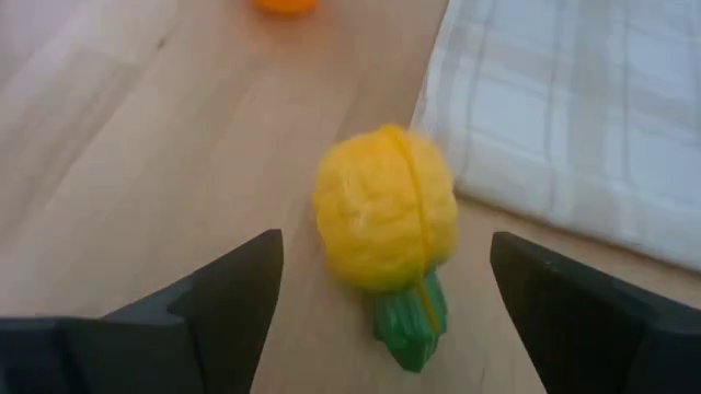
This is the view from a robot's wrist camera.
Give me the depth of the yellow toy pineapple at (386, 215).
1) 107mm
2) 193mm
Answer:
1)
Can you tell if pixel (621, 175) is more than 280mm away from the camera?
1) No
2) Yes
Answer:
1)
For my depth test, please say which of pixel (462, 83) and pixel (190, 233) is the farther object.
1) pixel (190, 233)
2) pixel (462, 83)
Answer:
2)
Which one is closer up, pixel (125, 195) or pixel (547, 308)?
1) pixel (547, 308)
2) pixel (125, 195)
Answer:
1)
Can you tell how far pixel (52, 239) is from the camera?
1) 131mm
2) 224mm
Answer:
1)
